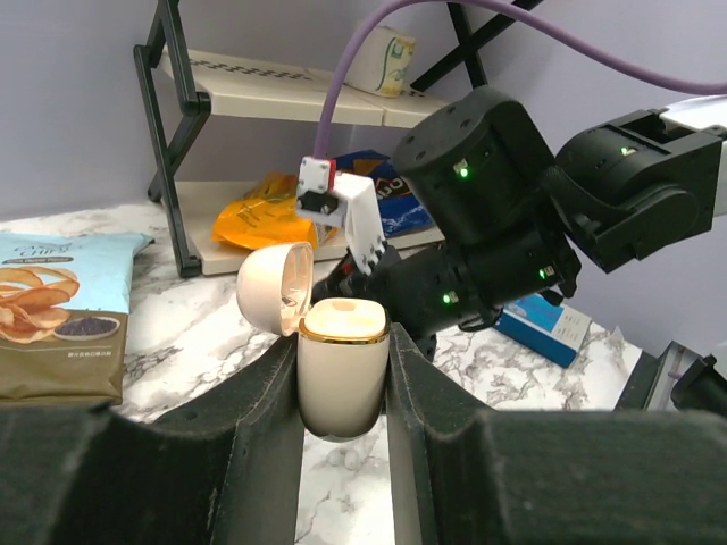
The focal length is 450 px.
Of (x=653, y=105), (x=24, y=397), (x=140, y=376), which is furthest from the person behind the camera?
(x=653, y=105)

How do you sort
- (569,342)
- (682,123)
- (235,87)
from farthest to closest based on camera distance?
(569,342)
(235,87)
(682,123)

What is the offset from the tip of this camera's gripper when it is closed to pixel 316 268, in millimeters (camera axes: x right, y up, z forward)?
(-68, 33, 515)

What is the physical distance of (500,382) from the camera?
551 mm

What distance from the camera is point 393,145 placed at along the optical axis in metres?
0.933

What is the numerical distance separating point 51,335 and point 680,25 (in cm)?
84.9

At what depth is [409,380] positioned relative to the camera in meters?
0.094

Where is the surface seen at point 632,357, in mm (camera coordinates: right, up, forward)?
(405, -121, 672)

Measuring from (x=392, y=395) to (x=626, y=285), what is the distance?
781 mm

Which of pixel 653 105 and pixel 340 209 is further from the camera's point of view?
pixel 653 105

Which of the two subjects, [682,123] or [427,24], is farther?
[427,24]

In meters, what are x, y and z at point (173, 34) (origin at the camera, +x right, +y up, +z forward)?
(-0.205, 0.258, 0.467)

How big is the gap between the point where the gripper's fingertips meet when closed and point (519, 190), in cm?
15.0

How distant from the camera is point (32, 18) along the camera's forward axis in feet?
1.679

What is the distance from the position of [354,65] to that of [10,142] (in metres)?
0.485

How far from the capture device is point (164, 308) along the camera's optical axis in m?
0.514

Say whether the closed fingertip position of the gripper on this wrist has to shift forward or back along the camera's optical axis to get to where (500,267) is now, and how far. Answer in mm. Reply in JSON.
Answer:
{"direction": "forward", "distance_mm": 119}

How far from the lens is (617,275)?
74.3cm

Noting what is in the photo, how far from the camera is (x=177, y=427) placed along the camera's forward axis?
1.29 inches

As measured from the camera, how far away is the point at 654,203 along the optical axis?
229 mm

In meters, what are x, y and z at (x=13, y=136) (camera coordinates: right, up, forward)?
(-0.443, 0.177, 0.551)

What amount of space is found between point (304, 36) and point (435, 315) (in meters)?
0.670

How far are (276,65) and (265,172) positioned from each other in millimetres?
198

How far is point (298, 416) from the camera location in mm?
75

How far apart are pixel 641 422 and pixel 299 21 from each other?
0.849 m

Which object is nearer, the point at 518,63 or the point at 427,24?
the point at 518,63

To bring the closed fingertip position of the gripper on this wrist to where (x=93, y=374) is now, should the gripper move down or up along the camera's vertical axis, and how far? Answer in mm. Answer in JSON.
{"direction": "down", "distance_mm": 64}
